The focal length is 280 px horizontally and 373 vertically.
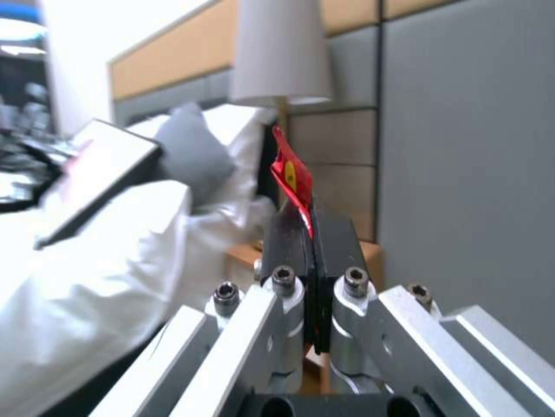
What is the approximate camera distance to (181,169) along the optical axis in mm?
832

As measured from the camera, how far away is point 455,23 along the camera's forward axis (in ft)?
2.036

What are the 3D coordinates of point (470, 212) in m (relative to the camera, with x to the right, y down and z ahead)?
(0.457, 0.005, 0.663)

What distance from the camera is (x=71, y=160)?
3.885 feet

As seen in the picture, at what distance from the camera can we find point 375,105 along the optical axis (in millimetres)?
785

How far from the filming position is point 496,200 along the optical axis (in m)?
0.623

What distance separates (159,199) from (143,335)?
0.785 ft

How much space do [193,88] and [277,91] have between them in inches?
32.71

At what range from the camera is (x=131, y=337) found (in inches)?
25.13

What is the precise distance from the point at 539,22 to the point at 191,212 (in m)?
0.862

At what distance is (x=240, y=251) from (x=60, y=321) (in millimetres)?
451

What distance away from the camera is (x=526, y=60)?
548 millimetres

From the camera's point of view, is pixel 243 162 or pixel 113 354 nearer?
pixel 113 354

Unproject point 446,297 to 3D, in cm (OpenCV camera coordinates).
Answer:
(44.5, 17.3, 73.8)

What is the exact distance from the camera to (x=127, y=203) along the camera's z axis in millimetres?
690

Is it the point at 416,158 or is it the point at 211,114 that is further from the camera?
the point at 211,114
